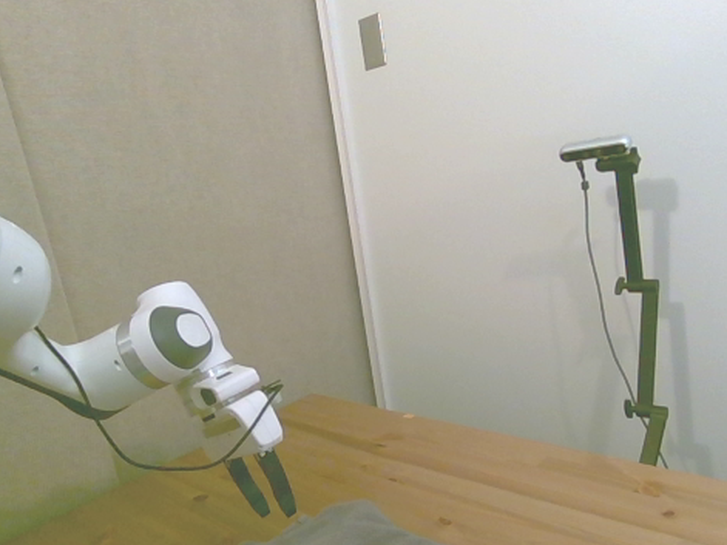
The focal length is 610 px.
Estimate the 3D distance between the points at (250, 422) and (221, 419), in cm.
7.9
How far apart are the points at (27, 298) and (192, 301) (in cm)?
28.4
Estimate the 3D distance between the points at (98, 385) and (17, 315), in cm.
19.9
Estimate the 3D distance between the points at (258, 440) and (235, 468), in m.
0.142
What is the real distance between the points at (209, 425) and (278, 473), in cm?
13.5
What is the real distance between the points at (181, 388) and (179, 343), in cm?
11.3
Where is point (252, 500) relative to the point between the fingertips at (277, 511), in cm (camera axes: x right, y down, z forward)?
-4.1, -0.8, 2.3
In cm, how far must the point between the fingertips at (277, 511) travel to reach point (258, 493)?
4.9
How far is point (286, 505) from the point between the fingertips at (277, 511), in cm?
5.1
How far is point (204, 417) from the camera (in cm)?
82.3
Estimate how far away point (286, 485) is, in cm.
81.6
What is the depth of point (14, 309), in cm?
53.0
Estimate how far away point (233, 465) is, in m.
0.875
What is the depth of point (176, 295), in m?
0.798
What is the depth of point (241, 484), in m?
0.878
